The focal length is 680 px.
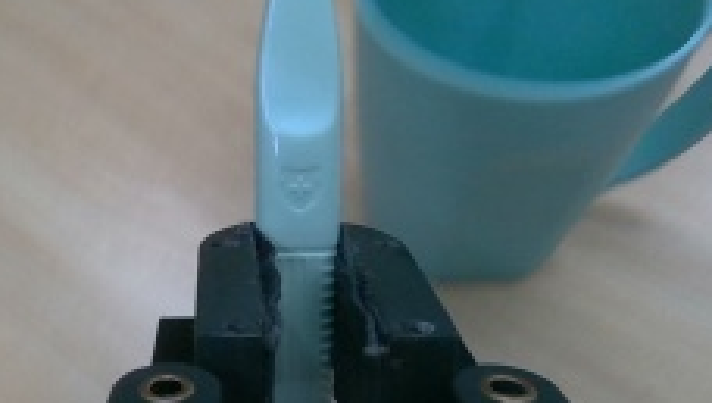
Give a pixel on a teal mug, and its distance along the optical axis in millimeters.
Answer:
(516, 92), 159 millimeters

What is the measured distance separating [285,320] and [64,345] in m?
0.161

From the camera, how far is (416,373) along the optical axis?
2.97 inches

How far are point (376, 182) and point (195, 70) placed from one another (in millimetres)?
128

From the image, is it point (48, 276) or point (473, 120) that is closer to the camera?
point (473, 120)

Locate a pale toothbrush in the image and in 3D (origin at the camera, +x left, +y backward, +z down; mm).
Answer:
[301,73], at (7, -90, -17)

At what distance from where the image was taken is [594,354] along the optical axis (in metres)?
0.230

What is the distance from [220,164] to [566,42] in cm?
13.2

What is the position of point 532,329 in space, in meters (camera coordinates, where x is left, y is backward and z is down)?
(-0.057, -0.234, 0.043)

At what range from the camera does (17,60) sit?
30.8 centimetres

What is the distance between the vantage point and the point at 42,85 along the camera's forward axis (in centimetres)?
29.7

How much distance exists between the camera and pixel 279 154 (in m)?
0.090

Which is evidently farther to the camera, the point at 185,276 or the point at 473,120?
the point at 185,276

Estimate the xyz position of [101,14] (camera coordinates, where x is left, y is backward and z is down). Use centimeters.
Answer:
(12.6, -32.8, -9.4)

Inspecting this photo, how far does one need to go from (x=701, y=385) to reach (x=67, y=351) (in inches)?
8.06

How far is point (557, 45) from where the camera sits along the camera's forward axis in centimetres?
23.4

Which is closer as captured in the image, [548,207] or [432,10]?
[548,207]

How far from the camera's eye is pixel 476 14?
9.16 inches

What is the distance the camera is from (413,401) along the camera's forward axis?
76mm
